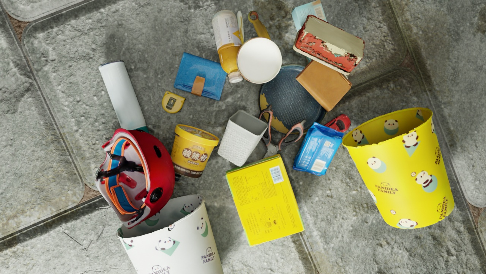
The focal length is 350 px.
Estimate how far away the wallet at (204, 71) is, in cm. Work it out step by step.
Edge pixels: (178, 68), (224, 82)
Real size across the line of sight ≈ 13.3 cm
Size in pixels = √((224 - 178)² + (82 - 68)²) = 48 px
Depth = focal length · real size / size in pixels = 350 · 13.3 / 48 = 97.0 cm
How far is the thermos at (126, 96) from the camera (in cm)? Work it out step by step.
Edge pixels: (110, 62), (135, 129)
Real size across the line of sight ≈ 19.1 cm
Size in pixels = √((135 - 110)² + (129 - 62)²) = 72 px
Depth = focal length · real size / size in pixels = 350 · 19.1 / 72 = 92.8 cm
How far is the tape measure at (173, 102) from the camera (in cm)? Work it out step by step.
Edge pixels: (162, 99), (182, 107)
Real size across the line of sight ≈ 5.9 cm
Size in pixels = √((182 - 162)² + (107 - 99)²) = 22 px
Depth = focal length · real size / size in pixels = 350 · 5.9 / 22 = 93.9 cm
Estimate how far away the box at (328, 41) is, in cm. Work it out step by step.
Edge pixels: (298, 30), (360, 61)
Real size across the line of sight ≈ 17.6 cm
Size in pixels = √((360 - 298)² + (61 - 30)²) = 69 px
Depth = focal length · real size / size in pixels = 350 · 17.6 / 69 = 89.3 cm
